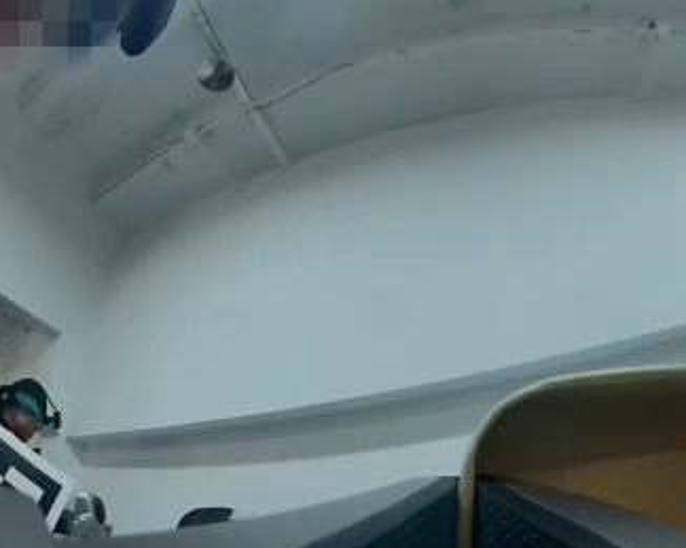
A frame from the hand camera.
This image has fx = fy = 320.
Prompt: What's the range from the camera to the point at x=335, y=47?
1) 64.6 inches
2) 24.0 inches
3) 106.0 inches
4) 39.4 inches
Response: 1)

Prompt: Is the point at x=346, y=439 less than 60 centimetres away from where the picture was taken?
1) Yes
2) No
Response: 2)

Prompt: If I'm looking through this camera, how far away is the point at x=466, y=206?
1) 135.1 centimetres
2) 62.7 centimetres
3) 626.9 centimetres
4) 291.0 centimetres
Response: 1)

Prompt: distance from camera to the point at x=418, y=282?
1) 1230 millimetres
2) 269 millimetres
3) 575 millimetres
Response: 1)

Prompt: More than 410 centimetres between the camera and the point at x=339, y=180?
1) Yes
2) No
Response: 2)

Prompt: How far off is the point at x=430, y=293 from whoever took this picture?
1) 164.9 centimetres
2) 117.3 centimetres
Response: 2)

